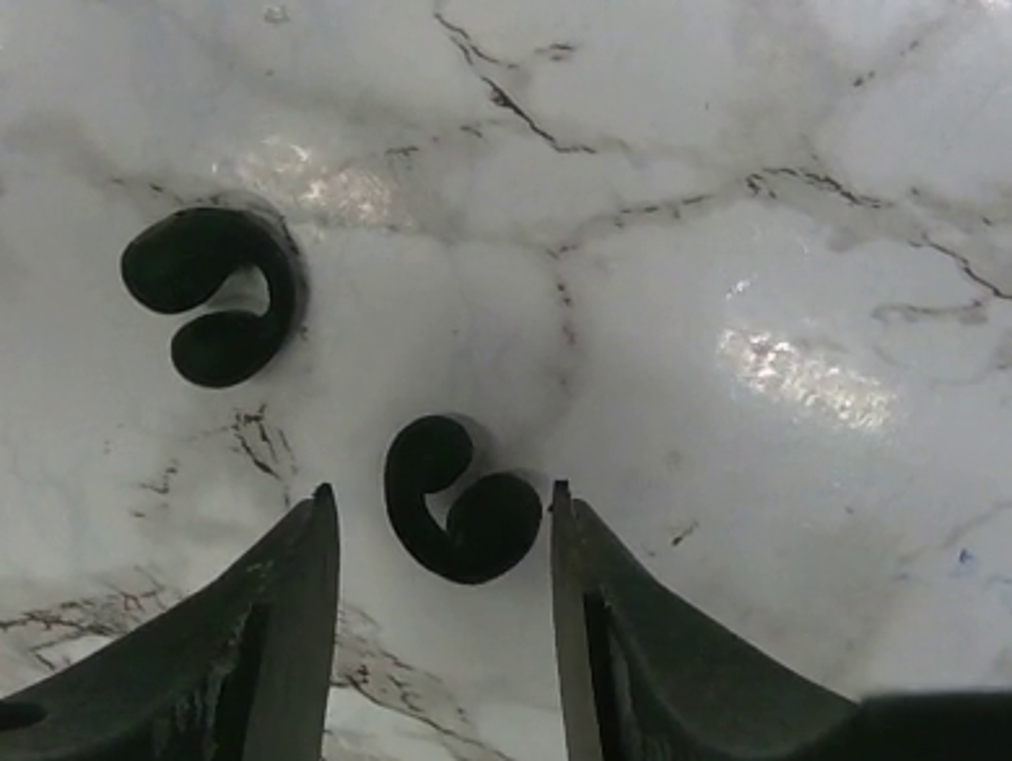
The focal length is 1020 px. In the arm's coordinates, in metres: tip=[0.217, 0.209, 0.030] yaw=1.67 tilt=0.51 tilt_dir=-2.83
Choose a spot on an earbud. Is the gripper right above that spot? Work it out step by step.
Earbud: pixel (491, 528)
Where the gripper would land: (454, 488)
Error right in the image ≈ 0.006 m
Error up in the image ≈ -0.007 m
Image right, in the arm's axes = (cos(yaw), sin(yaw)) = (cos(1.67), sin(1.67)) = (-0.099, 0.995)
Image up, in the arm's axes = (-sin(yaw), cos(yaw)) = (-0.995, -0.099)
Move = error right × image right + error up × image up = 0.006 × (-0.099, 0.995) + (-0.007) × (-0.995, -0.099) = (0.006, 0.007) m
New position = tip + move = (0.217, 0.209) + (0.006, 0.007) = (0.223, 0.216) m
Length of the move = √(0.006² + 0.007²) = 0.009 m
Lined up (within 0.02 m)? 0.009 < 0.02, so yes
